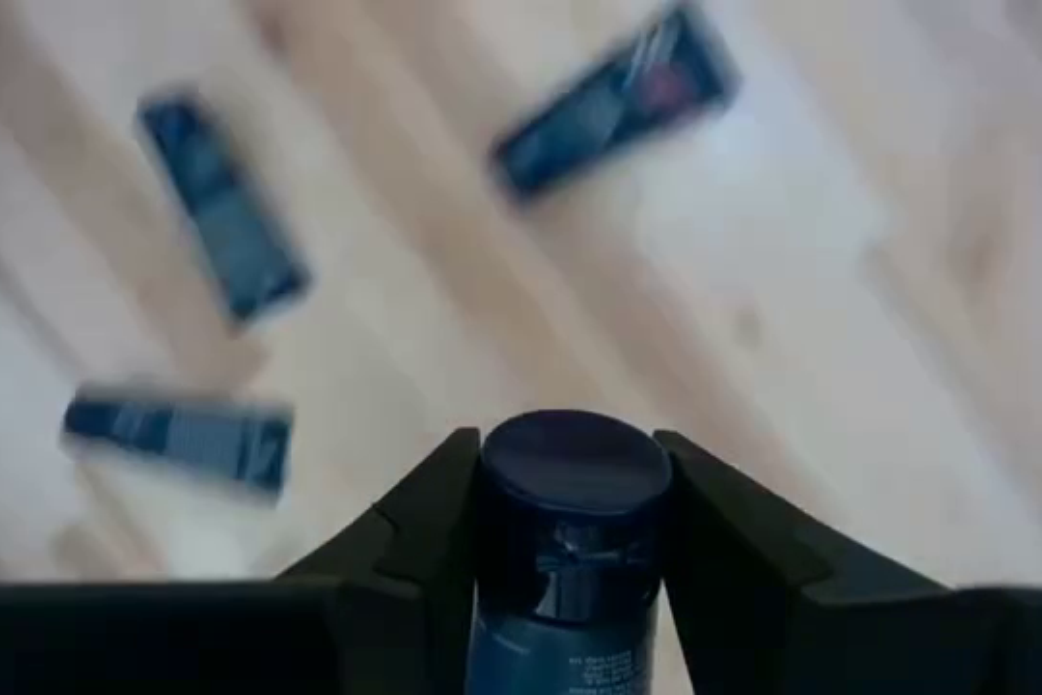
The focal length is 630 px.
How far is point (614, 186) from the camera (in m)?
0.275
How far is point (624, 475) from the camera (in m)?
0.086
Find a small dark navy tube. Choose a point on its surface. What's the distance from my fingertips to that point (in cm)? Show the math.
Where the fingertips would meet: pixel (568, 456), depth ≈ 10.9 cm
Small dark navy tube: pixel (574, 472), depth ≈ 8.6 cm
Ahead = object depth - fingertip depth = 8.6 - 10.9 = -2.3 cm
Right of the fingertips ≈ -0.1 cm
Down from the fingertips ≈ -0.2 cm
Distance = √(ahead² + right² + down²) = √((-2.3)² + (-0.1)² + (-0.2)²) = 2.3 cm
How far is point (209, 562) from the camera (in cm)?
32.8
